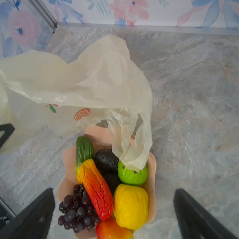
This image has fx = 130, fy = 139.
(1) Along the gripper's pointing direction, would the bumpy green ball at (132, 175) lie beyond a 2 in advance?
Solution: Yes.
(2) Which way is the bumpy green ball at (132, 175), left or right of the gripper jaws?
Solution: Should be right.
